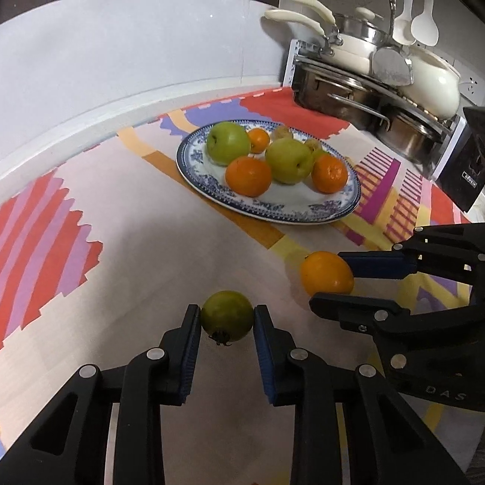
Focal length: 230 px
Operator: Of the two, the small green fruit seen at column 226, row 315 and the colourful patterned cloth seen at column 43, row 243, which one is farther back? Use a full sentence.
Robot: Of the small green fruit seen at column 226, row 315 and the colourful patterned cloth seen at column 43, row 243, the camera is farther from the colourful patterned cloth.
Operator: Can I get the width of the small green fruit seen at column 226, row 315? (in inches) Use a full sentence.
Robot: The small green fruit seen at column 226, row 315 is approximately 1.1 in in width.
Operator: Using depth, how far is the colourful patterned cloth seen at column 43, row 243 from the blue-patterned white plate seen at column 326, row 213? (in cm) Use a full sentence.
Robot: Measured in 3D, the distance from the colourful patterned cloth seen at column 43, row 243 to the blue-patterned white plate seen at column 326, row 213 is 27.2 cm.
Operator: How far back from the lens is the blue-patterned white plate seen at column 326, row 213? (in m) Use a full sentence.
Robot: The distance between the lens and the blue-patterned white plate seen at column 326, row 213 is 0.196 m.
